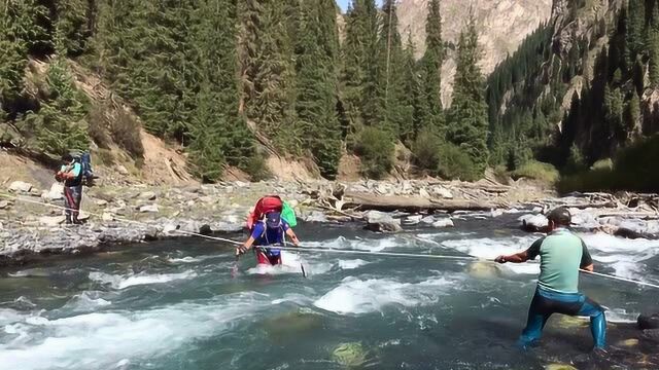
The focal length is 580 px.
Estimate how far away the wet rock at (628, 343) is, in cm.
824.2
